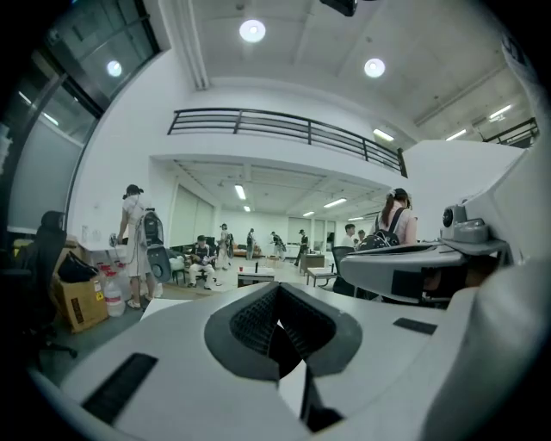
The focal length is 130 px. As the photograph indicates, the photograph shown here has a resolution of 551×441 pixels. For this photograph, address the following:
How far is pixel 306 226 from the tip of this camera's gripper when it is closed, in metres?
5.68

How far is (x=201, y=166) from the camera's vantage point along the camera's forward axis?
284.3 cm

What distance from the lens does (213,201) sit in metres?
5.29

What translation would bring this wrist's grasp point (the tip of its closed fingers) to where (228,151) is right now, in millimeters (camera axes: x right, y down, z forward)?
(-855, -1216, 1930)

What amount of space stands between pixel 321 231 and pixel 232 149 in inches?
190.67

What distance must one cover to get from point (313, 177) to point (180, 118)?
3.52 metres

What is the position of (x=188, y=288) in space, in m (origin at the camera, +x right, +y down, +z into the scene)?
(-1.832, 1.437, 2.180)

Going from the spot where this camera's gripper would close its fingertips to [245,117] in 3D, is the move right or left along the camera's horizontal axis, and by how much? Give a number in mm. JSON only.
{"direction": "left", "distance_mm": 667}

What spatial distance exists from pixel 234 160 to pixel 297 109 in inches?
80.19

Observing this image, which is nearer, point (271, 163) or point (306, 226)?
point (271, 163)

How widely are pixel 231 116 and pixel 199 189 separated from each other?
283.2 centimetres

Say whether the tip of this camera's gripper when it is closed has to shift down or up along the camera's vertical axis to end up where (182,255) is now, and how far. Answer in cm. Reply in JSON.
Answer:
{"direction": "down", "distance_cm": 102.8}

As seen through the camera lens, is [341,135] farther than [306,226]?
No

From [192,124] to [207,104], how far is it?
0.74 m

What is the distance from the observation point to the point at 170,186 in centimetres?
264.6

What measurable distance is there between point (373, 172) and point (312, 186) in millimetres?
1677

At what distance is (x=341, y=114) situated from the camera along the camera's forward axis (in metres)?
2.80

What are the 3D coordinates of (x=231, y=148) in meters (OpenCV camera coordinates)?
(-0.807, -1.214, 2.047)

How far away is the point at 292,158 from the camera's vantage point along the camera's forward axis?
7.239 ft

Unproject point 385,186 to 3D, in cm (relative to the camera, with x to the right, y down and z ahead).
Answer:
(266.3, -78.5, 264.5)

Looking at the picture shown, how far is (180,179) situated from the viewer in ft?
9.92

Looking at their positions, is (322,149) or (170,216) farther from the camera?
(170,216)

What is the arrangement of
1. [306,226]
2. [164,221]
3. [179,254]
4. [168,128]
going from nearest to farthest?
[168,128]
[164,221]
[179,254]
[306,226]

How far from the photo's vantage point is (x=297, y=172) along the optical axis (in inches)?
116.83

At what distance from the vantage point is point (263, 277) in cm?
193.9

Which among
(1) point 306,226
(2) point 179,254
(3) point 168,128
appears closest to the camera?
(3) point 168,128

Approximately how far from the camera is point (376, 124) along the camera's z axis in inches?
120.53
